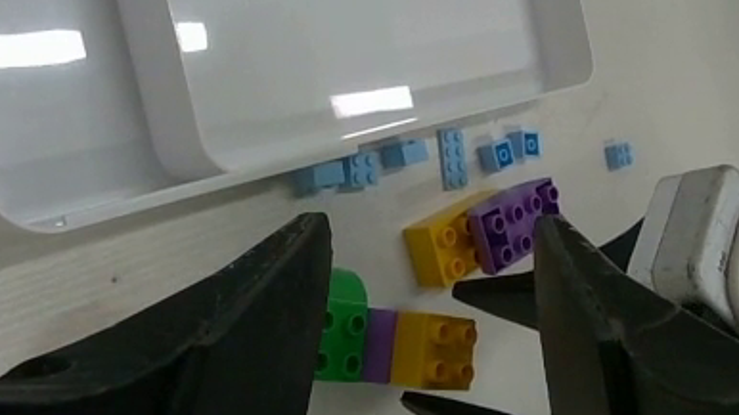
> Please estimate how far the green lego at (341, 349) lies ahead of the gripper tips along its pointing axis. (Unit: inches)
Around 1.8 inches forward.
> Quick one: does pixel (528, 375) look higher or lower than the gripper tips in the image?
Pixel (528, 375) is lower in the image.
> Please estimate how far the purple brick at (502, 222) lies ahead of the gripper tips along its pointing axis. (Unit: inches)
Around 4.8 inches forward.
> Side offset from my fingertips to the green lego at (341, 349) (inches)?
Something like 1.8 inches to the left.
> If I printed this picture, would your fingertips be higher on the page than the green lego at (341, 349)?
Yes.
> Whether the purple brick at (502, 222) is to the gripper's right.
Yes.
